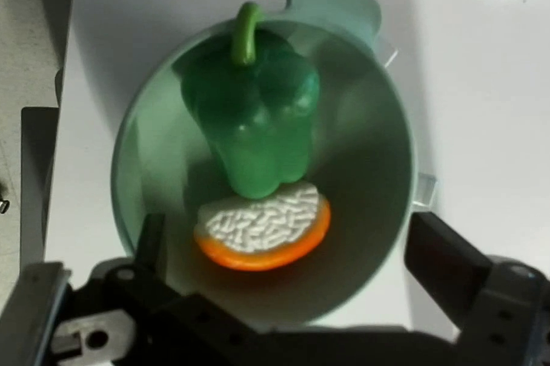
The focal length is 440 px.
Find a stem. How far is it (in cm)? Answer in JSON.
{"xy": [243, 43], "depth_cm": 14.6}
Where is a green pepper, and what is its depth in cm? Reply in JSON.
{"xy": [249, 82], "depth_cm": 15.0}
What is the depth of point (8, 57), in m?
1.034
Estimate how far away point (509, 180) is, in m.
0.257
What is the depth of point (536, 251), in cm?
26.4
